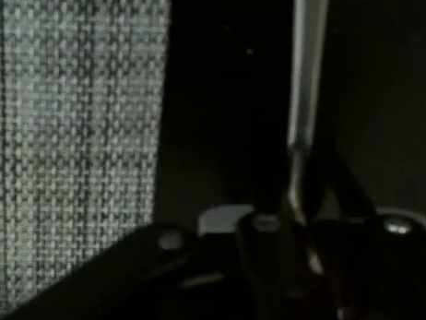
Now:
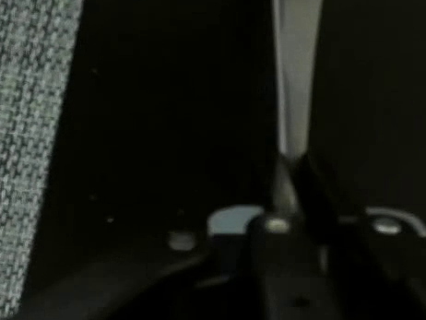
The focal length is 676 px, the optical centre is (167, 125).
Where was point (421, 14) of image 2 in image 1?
out of view
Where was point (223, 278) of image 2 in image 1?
on the gripper
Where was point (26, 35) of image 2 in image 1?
out of view
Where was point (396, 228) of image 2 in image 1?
on the gripper
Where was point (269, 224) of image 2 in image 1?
on the gripper
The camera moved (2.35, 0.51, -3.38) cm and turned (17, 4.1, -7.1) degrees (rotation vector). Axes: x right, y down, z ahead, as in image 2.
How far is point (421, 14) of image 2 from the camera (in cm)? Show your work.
Match in image 1: out of view, so can't triangulate
Depth by eye: about 19.6 cm
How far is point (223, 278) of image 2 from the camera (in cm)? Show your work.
Match in image 1: it moves with the camera, so can't triangulate
Depth by eye: about 12.1 cm
